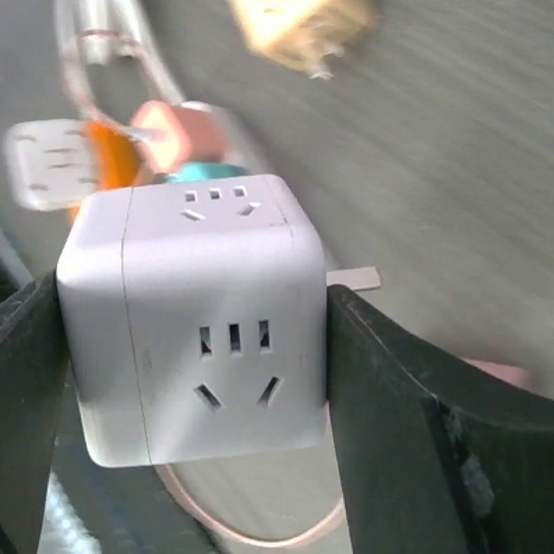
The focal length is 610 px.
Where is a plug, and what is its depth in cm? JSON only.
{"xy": [189, 268], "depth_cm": 12.5}
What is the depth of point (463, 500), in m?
0.07
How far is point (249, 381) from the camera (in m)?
0.13
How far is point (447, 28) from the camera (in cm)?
32.4
